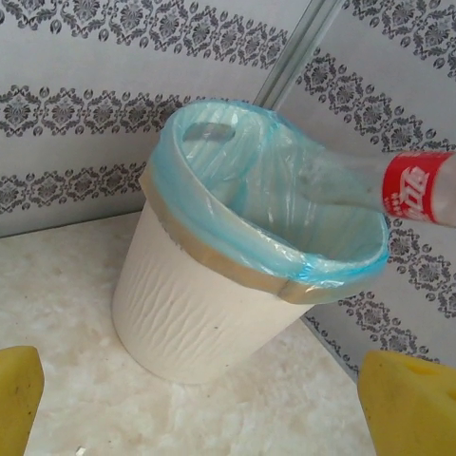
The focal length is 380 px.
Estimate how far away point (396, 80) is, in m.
0.573
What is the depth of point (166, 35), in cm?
49.5
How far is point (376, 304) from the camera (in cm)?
66.9
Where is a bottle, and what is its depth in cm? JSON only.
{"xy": [447, 189], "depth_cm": 28.8}
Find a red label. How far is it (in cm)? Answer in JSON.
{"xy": [411, 171], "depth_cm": 31.6}
